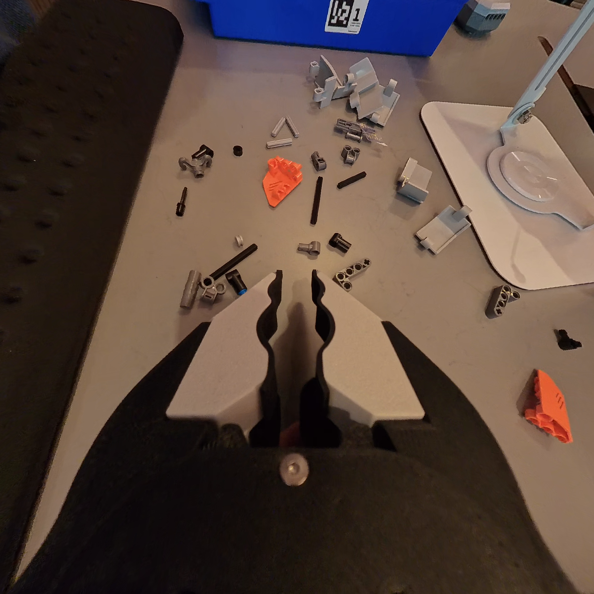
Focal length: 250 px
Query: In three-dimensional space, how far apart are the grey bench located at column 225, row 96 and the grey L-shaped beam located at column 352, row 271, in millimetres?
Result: 202
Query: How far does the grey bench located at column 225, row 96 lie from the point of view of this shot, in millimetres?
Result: 228
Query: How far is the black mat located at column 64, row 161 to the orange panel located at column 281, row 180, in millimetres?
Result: 139
